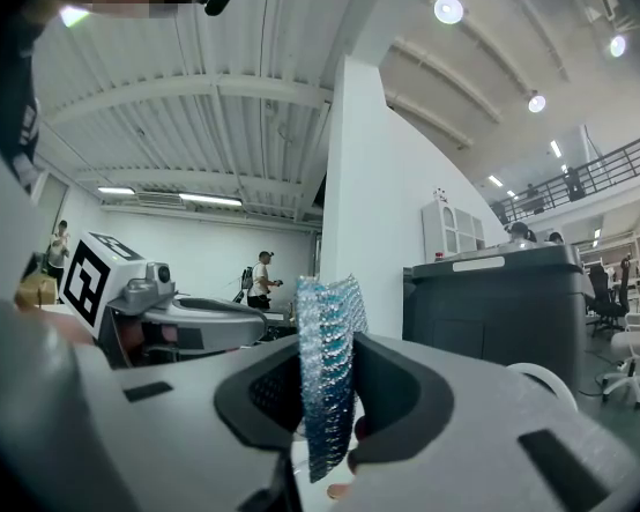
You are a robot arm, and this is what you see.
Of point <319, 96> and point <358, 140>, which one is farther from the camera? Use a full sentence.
Of point <358, 140> and point <319, 96>, the more distant from the viewpoint is point <319, 96>.

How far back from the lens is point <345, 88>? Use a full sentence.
Point <345, 88> appears at a camera distance of 63.5cm.

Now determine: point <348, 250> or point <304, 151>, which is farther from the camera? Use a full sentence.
Checking point <348, 250> against point <304, 151>, the farther from the camera turns out to be point <304, 151>.

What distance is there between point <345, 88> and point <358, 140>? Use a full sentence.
A straight line from point <345, 88> to point <358, 140> would be 37.7cm long.

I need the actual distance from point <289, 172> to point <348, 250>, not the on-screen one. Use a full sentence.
The 3D distance between point <289, 172> and point <348, 250> comes to 257.4cm.

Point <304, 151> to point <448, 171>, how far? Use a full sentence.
The real-world distance between point <304, 151> and point <448, 171> is approximately 224.3cm.

